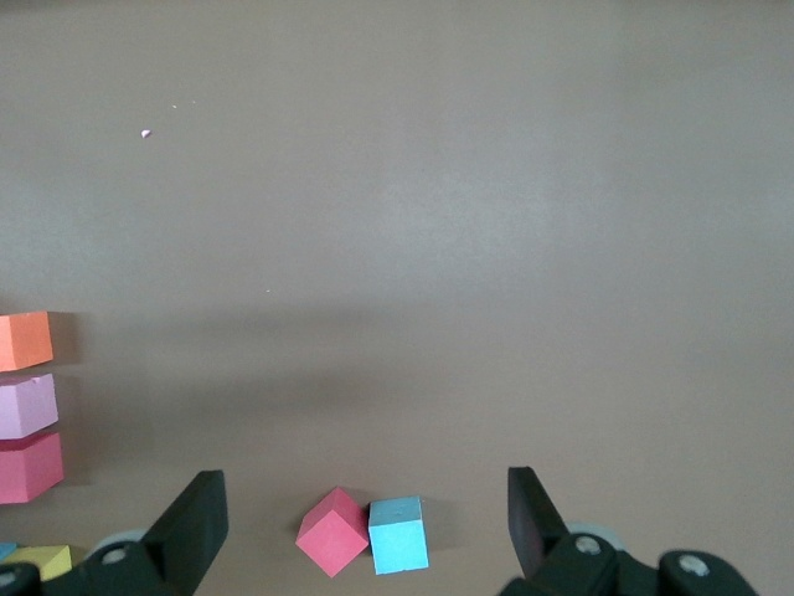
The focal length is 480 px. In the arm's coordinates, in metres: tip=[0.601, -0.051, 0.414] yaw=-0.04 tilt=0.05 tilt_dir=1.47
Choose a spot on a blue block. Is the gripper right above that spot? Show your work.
Blue block: pixel (398, 540)
Spot straight below the gripper: (386, 326)
Offset right in the picture ~ 0.012 m
Offset up in the picture ~ -0.242 m
Picture right, in the arm's axes = (cos(yaw), sin(yaw)) = (cos(-0.04), sin(-0.04)) = (0.999, -0.040)
Picture up, in the arm's axes = (-sin(yaw), cos(yaw)) = (0.040, 0.999)
Move = offset right * picture right + offset up * picture up = 0.012 * (0.999, -0.040) + (-0.242) * (0.040, 0.999) = (0.002, -0.242) m
New position = tip + move = (0.601, -0.051) + (0.002, -0.242) = (0.603, -0.293) m
Distance to move = sqrt(0.002**2 + (-0.242)**2) = 0.242 m
Lined up (within 0.02 m)? 0.242 >= 0.02, so no
